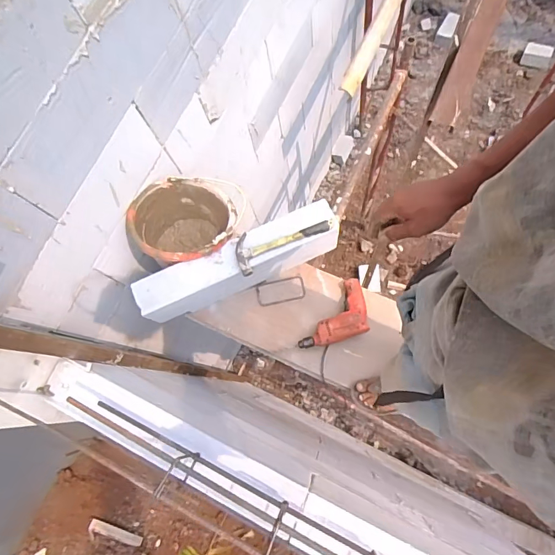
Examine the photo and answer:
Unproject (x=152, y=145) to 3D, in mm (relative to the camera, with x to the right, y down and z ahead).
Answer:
(-340, -359, 1155)

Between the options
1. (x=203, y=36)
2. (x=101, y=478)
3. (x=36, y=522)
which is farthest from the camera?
(x=101, y=478)

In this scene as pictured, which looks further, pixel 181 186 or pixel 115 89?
pixel 181 186

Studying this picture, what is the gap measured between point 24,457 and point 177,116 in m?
1.922

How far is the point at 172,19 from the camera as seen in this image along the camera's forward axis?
1.012 m

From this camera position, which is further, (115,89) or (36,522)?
(36,522)

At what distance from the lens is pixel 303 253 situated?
4.007 ft

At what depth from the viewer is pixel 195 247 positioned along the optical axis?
1.295m

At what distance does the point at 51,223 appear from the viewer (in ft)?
3.078

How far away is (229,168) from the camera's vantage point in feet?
5.267

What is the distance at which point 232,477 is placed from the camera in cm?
79.5

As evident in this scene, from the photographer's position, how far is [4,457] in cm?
206.0

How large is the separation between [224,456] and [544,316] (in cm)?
70.8

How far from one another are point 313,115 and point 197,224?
52.01 inches

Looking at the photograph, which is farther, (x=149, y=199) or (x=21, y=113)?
(x=149, y=199)

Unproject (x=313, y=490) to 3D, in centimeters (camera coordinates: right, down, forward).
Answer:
(6.9, 41.0, 81.8)

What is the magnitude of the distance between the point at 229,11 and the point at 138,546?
2.396 metres

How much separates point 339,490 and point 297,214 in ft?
2.241

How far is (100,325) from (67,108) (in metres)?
0.645

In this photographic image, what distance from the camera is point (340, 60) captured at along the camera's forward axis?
222.8 cm

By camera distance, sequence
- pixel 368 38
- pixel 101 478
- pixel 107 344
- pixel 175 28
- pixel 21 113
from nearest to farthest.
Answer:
pixel 21 113 → pixel 175 28 → pixel 107 344 → pixel 368 38 → pixel 101 478

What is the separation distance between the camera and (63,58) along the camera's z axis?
798 mm

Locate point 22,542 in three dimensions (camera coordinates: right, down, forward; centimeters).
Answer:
(-120.5, 125.2, 200.9)
